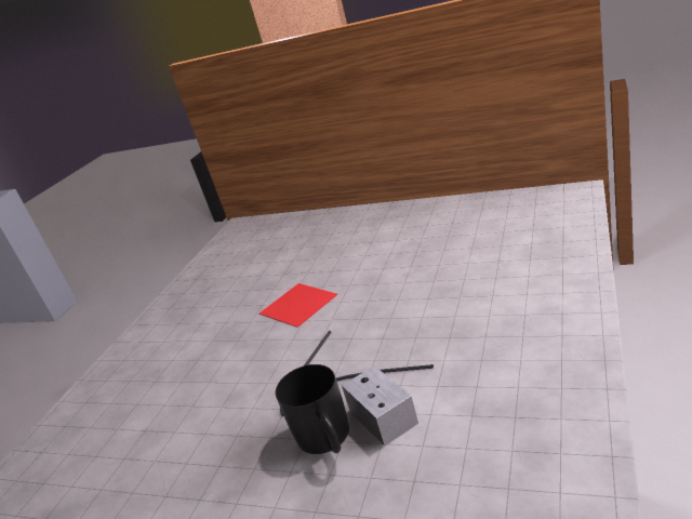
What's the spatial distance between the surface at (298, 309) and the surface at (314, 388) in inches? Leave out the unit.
10.5
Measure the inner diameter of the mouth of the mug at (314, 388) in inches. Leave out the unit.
2.8
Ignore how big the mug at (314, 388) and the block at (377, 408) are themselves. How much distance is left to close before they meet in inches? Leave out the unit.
0.3
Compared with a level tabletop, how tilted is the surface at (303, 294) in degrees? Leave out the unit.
0
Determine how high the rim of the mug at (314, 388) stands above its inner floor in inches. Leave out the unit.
3.0
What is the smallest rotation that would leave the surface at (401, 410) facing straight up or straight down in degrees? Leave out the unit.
89
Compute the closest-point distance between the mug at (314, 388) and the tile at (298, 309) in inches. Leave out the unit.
8.5
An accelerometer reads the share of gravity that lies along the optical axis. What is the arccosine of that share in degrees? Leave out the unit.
62
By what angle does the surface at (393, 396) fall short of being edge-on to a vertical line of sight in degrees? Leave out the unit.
90
